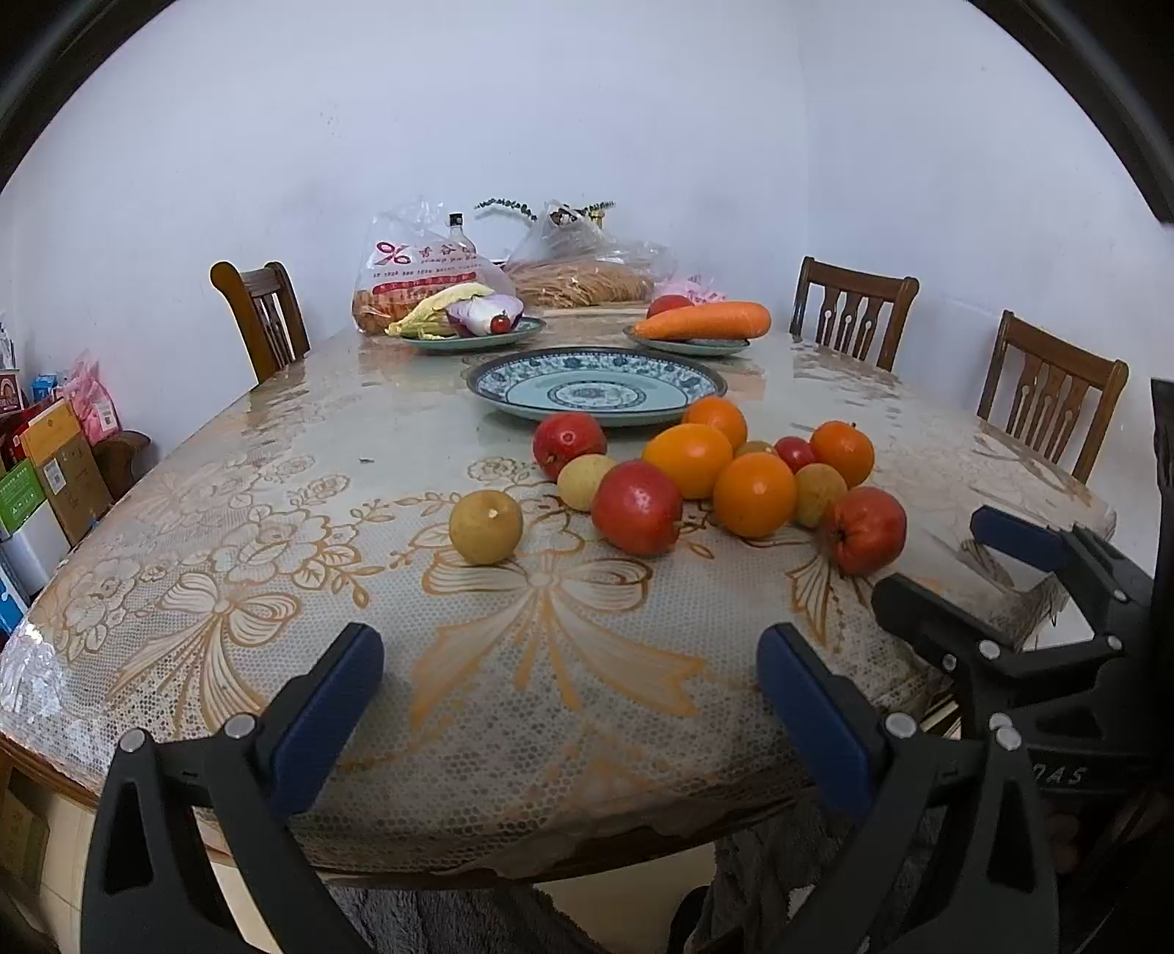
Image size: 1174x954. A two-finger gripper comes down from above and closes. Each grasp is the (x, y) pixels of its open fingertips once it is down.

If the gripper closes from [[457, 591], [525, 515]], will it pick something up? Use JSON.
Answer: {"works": true}

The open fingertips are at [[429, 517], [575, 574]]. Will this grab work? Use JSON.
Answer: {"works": true}

